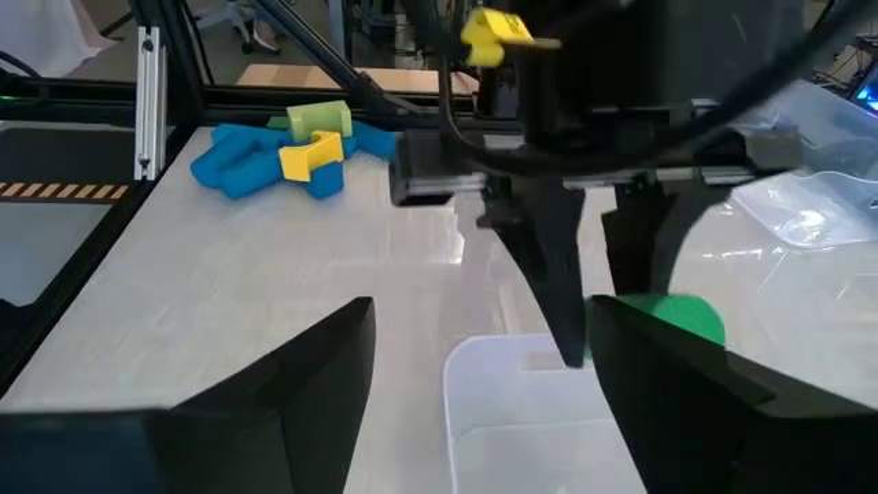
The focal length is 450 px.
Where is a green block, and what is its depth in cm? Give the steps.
Location: (321, 115)
Edges: (289, 124), (349, 118)
Span in the image = sqrt((349 - 289)^2 + (124 - 118)^2) = 60 px
Actual span ≈ 6.1 cm
Depth = focal length * actual span / span in the image = 450 * 6.1 / 60 = 45.8 cm
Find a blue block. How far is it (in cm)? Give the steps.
Location: (324, 185)
Edges: (307, 190), (342, 173)
Span in the image = sqrt((342 - 307)^2 + (190 - 173)^2) = 39 px
Actual span ≈ 3.6 cm
Depth = focal length * actual span / span in the image = 450 * 3.6 / 39 = 41.5 cm
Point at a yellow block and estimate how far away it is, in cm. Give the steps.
Location: (303, 158)
Edges: (283, 171), (340, 142)
Span in the image = sqrt((340 - 283)^2 + (171 - 142)^2) = 64 px
Actual span ≈ 6.3 cm
Depth = focal length * actual span / span in the image = 450 * 6.3 / 64 = 44.3 cm
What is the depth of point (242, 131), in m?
0.469
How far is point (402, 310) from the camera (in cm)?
33.0
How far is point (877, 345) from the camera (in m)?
0.332
